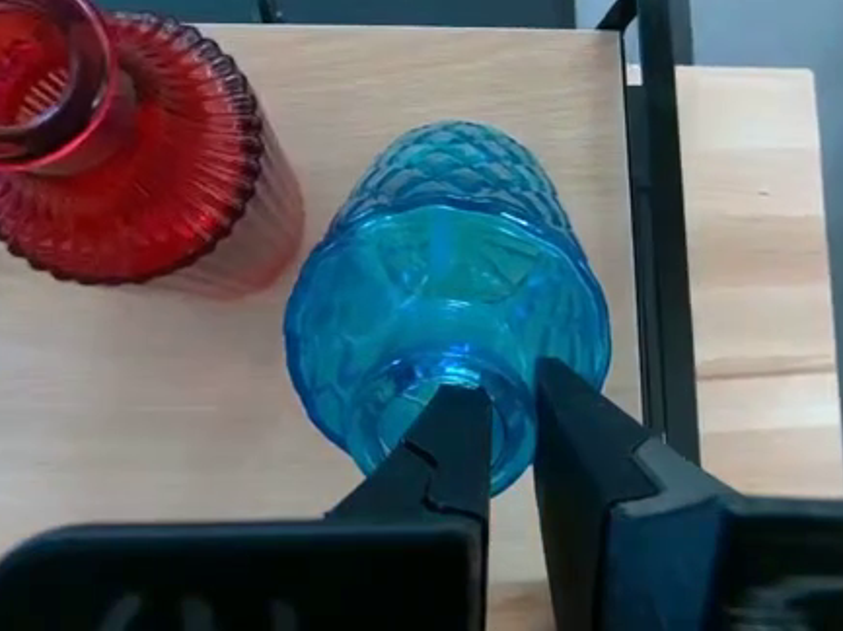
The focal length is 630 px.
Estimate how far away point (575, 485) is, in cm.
6.9
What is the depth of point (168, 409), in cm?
20.9
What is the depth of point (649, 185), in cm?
20.1
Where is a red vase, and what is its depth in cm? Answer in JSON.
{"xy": [90, 108], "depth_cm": 9.1}
